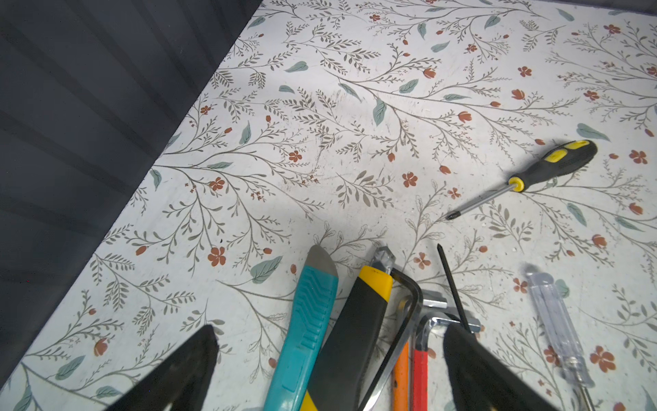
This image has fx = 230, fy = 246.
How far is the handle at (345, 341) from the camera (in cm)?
17.1
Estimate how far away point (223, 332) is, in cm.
20.2
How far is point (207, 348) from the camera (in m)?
0.088
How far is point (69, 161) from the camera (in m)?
0.240
